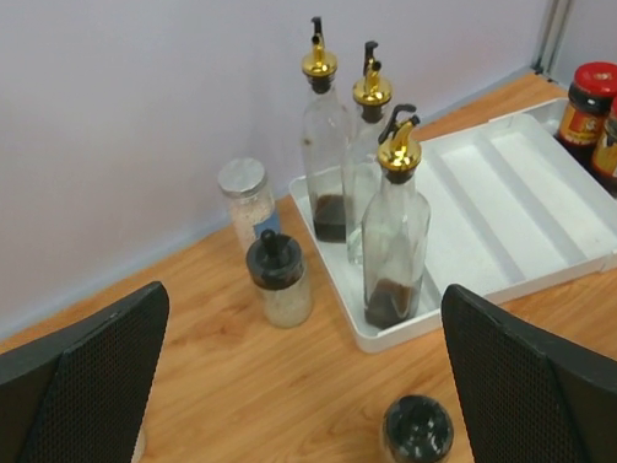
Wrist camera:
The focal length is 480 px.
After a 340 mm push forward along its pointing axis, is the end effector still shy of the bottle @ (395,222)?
nope
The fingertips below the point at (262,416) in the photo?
nope
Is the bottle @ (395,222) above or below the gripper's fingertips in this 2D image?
above
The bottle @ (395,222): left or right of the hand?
right
